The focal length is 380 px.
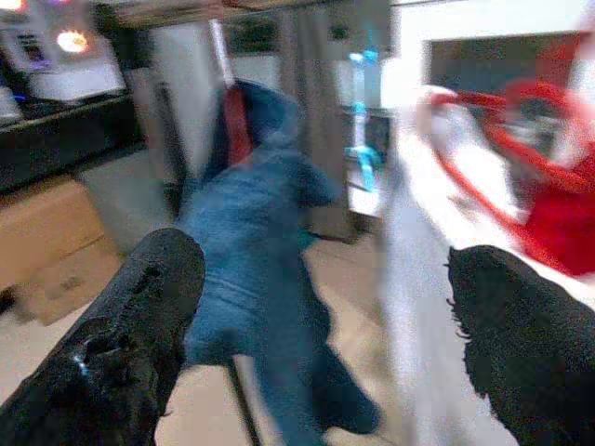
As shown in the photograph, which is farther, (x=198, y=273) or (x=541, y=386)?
(x=198, y=273)

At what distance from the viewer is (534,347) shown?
7.0cm

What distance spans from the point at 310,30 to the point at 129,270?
1.10 metres

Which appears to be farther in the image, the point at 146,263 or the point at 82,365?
the point at 146,263

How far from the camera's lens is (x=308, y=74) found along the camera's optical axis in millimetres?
1088

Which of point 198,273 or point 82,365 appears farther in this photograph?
point 198,273

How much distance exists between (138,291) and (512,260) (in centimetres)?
8.0

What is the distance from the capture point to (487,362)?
8.3 centimetres

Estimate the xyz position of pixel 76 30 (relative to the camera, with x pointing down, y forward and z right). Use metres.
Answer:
(-0.537, 1.075, -0.647)

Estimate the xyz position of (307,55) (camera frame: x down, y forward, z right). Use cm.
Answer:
(-45.9, 106.6, 1.7)

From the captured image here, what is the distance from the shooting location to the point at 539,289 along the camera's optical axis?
0.07m

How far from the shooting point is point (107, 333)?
61 millimetres

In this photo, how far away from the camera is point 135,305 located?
0.07 meters

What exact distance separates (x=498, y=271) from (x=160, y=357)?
0.234 ft

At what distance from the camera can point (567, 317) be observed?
0.211 ft

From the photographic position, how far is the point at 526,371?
0.07 meters

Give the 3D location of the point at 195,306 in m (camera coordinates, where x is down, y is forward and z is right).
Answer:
(0.021, 0.090, -0.025)

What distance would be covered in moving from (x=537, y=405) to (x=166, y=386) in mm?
68

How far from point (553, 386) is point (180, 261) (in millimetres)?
77

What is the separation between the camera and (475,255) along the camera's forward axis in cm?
9.2
